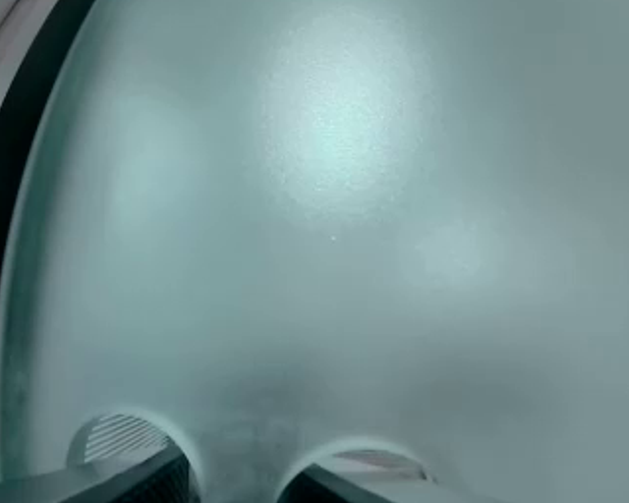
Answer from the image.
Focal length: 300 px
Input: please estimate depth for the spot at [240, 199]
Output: 11.0 cm.
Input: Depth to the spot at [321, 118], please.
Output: 12.1 cm.
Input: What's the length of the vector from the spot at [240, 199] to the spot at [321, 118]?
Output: 4.7 cm.
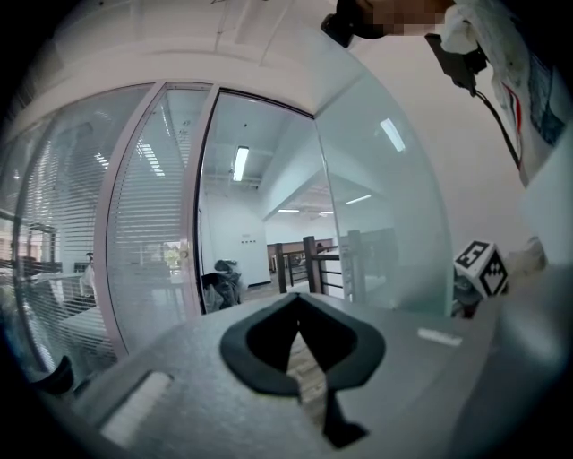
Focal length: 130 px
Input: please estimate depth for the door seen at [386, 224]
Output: 65.4 cm.
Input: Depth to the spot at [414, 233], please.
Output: 53.6 cm.
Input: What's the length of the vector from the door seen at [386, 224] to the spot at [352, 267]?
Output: 37.7 cm.
